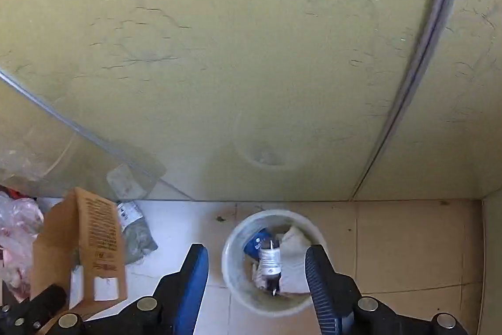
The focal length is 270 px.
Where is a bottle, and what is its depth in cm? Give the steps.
Position in the image: (270, 253)
Opposite edges: (269, 236), (269, 292)
Apparent size = 292 - 236 = 56 px
True size ≈ 10.2 cm
Distance = focal length · true size / apparent size = 270 · 10.2 / 56 = 49.2 cm
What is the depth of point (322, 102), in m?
0.18
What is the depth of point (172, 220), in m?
0.65
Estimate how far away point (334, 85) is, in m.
0.16
